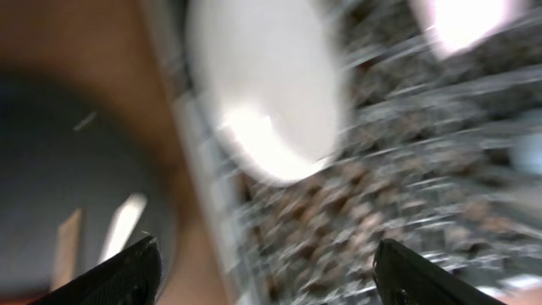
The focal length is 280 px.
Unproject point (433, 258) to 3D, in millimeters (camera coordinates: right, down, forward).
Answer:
(213, 138, 353)

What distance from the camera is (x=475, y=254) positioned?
0.353 metres

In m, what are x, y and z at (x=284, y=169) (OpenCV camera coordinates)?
(0.012, 0.013, 0.208)

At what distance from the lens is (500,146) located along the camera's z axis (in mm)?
322

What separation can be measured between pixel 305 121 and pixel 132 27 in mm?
235

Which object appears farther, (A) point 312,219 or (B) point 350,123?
(A) point 312,219

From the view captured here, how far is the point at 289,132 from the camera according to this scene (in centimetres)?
20.3

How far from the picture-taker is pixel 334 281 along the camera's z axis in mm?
359

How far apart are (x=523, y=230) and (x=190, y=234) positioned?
410 mm

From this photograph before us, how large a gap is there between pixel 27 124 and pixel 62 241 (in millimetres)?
146

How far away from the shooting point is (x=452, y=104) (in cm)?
32.4

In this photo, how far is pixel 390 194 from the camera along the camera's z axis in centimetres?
34.3

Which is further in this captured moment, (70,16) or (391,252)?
(70,16)

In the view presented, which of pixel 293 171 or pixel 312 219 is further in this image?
pixel 312 219

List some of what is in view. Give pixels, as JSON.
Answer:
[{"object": "pale round plate", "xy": [270, 93]}]

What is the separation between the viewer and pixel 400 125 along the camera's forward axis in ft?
1.070

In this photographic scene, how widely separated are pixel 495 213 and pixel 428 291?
1.210 ft

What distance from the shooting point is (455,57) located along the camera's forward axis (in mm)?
316
